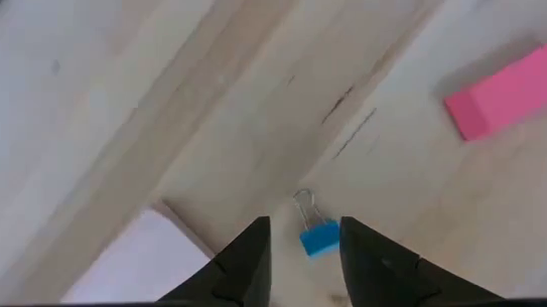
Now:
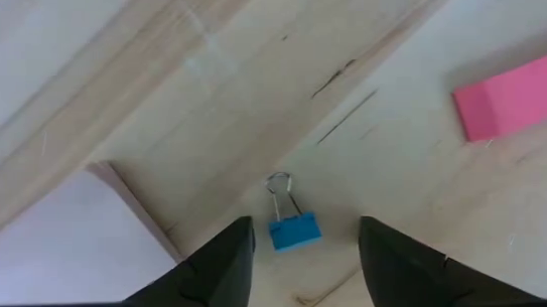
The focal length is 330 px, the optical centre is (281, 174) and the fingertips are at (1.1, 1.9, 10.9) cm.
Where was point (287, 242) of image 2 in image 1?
[316, 248]
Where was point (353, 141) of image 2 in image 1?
[361, 155]
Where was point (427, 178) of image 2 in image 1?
[431, 178]
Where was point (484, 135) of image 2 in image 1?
[476, 135]
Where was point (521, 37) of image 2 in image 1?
[498, 44]
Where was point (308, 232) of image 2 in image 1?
[332, 238]
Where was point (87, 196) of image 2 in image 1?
[151, 231]
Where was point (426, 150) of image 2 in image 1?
[428, 154]
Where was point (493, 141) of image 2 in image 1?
[487, 138]
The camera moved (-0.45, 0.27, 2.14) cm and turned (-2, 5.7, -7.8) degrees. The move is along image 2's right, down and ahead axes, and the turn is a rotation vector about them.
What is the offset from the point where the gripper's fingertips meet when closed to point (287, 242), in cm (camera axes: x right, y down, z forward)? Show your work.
Same point in image 1: (316, 248)
Lens distortion: small
Corrected for the turn = (316, 248) rotated by (2, -5.7, 7.8) degrees = (274, 238)
Parallax in x = 274 - 287 = -13 px
Pixels from centre = 274 - 281 = -7 px
Depth = (focal length × move right - pixels from centre × move ahead) / parallax = (330 × (-0.45) - (-7) × 2.14) / (-13) = (-148.5 - (-14.98)) / (-13) = -133.52 / (-13) = 10.3 cm
Right of the camera = (x - centre x) × depth / focal length = (287 - 281) × 10.3 / 330 = 0.2 cm
Down from the camera = (y - centre y) × depth / focal length = (242 - 174) × 10.3 / 330 = 2.1 cm
Offset = (right, down, depth) - fingertips = (0.2, 2.1, 10.3) - (1.1, 1.9, 10.9) = (-0.9, 0.2, -0.6) cm
Between the fingers? yes
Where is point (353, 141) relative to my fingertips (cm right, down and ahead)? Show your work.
Same point in image 1: (361, 155)
Lens distortion: small
Corrected for the turn = (361, 155) rotated by (2, -5.7, 7.8) degrees = (330, 153)
Parallax in x = 330 - 353 = -23 px
Pixels from centre = 330 - 281 = 49 px
Depth = (focal length × move right - pixels from centre × move ahead) / parallax = (330 × (-0.45) - 49 × 2.14) / (-23) = (-148.5 - 104.86) / (-23) = -253.36 / (-23) = 11.0 cm
Right of the camera = (x - centre x) × depth / focal length = (353 - 281) × 11.0 / 330 = 2.4 cm
Down from the camera = (y - centre y) × depth / focal length = (141 - 174) × 11.0 / 330 = -1.1 cm
Offset = (right, down, depth) - fingertips = (2.4, -1.1, 11.0) - (1.1, 1.9, 10.9) = (1.3, -3.0, 0.1) cm
Between the fingers? no
